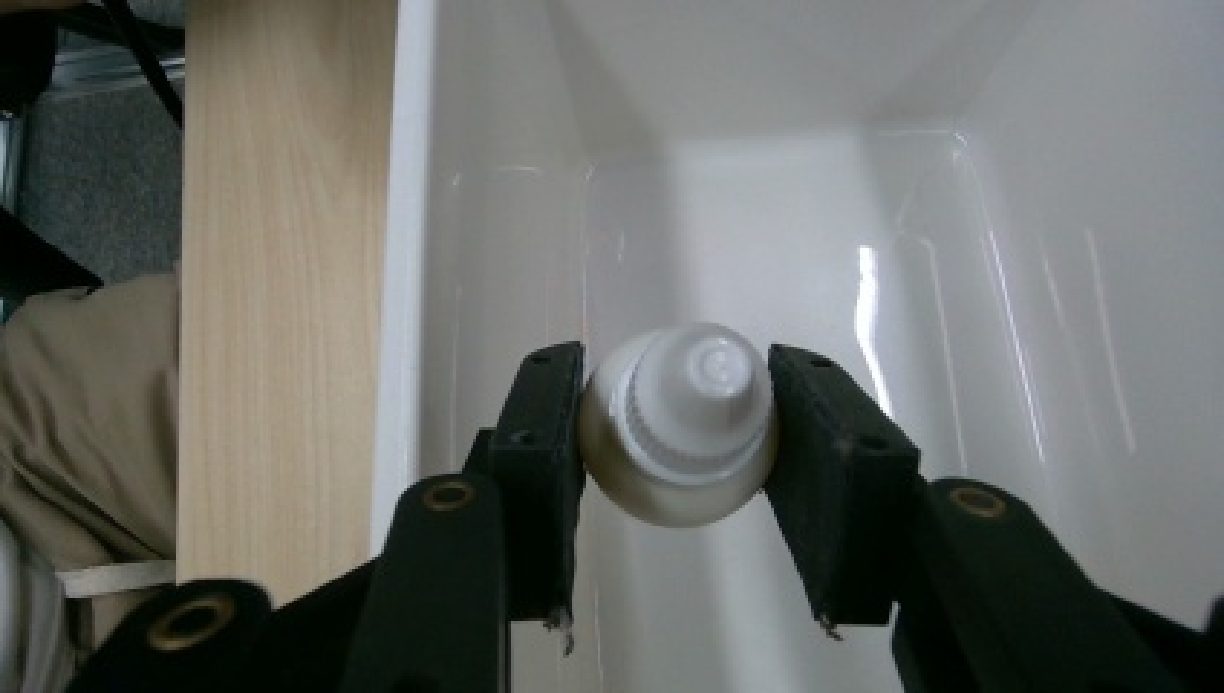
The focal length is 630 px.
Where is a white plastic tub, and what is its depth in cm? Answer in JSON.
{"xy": [899, 183], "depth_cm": 23.1}
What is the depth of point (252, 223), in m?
0.260
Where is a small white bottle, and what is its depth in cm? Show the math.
Pixel: (676, 423)
Edges: (661, 332), (693, 523)
Size in the image = sqrt((693 - 661)**2 + (523 - 332)**2) = 194 px
True size ~ 2.7 cm
Depth = focal length * true size / size in the image = 630 * 2.7 / 194 = 8.8 cm
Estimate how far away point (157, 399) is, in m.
0.328
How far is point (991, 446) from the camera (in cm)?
20.6
